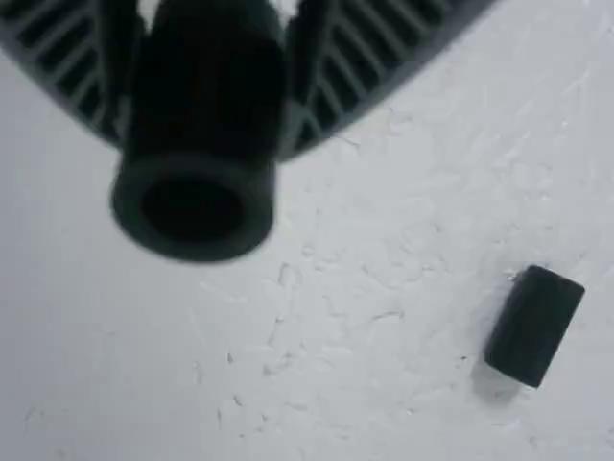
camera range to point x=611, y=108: 211 mm
